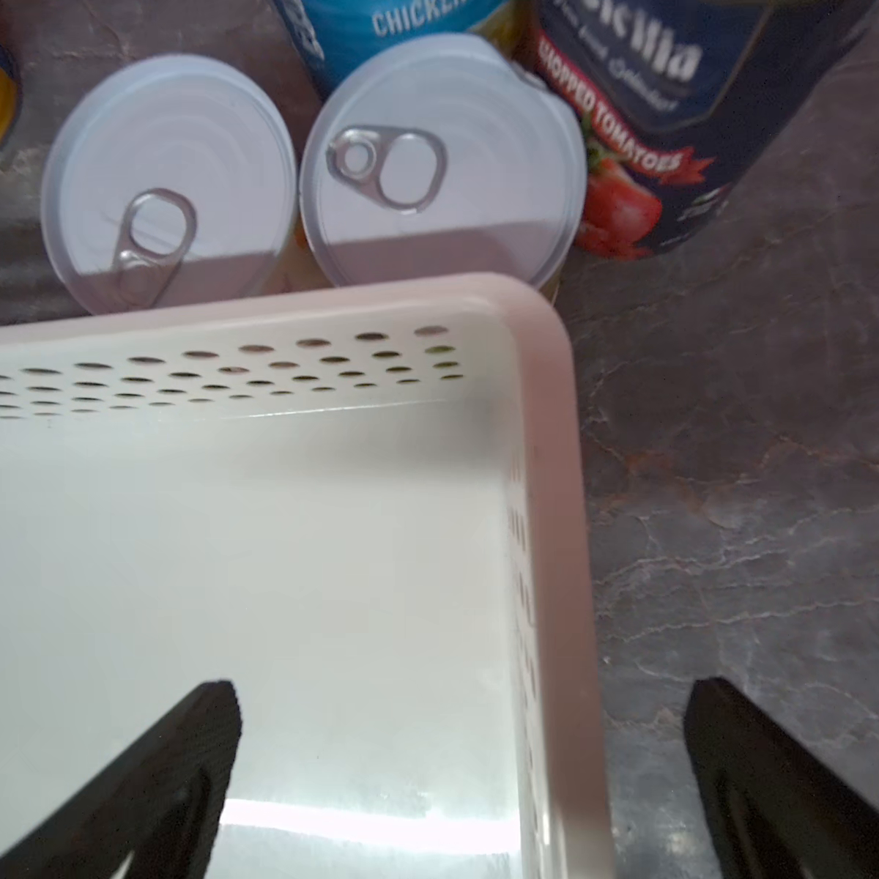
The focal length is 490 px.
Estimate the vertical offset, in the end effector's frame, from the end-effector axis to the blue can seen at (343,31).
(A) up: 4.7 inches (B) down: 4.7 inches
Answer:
A
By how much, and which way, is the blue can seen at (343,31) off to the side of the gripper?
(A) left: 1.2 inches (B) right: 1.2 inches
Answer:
A
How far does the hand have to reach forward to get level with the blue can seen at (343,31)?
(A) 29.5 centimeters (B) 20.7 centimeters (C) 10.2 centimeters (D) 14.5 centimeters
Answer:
C
